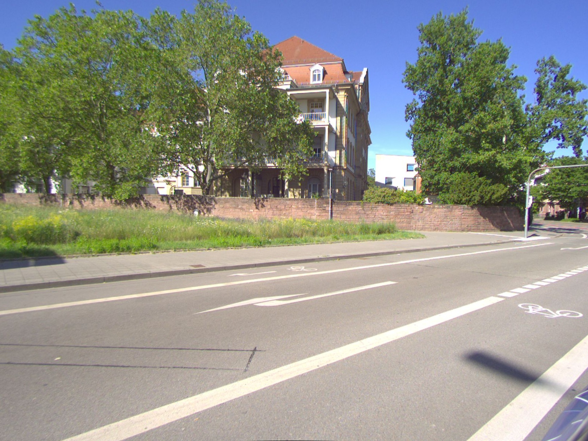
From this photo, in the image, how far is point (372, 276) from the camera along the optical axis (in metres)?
8.97

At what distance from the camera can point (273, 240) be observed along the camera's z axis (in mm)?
15159

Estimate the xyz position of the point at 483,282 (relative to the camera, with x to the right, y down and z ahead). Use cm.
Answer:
(438, 138, 844)

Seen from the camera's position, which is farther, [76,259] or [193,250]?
[193,250]

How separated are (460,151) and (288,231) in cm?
2392

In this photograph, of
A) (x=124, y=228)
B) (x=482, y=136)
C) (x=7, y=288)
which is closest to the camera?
(x=7, y=288)

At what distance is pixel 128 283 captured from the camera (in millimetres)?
7903

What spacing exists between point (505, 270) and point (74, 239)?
12898mm

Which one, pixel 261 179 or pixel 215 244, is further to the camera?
pixel 261 179

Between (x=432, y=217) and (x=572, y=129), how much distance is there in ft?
45.5

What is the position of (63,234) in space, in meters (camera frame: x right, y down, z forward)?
(-7.35, 0.43, 11.66)

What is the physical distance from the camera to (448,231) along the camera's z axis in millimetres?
28447

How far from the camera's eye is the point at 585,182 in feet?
253

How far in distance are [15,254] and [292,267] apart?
727 centimetres

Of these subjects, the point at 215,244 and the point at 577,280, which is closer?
the point at 577,280

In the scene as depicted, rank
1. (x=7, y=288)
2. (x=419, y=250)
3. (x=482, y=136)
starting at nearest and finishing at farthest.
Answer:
1. (x=7, y=288)
2. (x=419, y=250)
3. (x=482, y=136)

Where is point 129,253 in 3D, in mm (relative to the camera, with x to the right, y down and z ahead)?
(-4966, 967, 11007)

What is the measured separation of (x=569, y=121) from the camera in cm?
2996

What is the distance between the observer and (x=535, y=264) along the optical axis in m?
11.8

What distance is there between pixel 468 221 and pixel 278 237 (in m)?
22.0

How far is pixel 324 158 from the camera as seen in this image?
4263 centimetres

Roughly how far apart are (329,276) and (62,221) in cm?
926

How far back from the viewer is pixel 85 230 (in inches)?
471
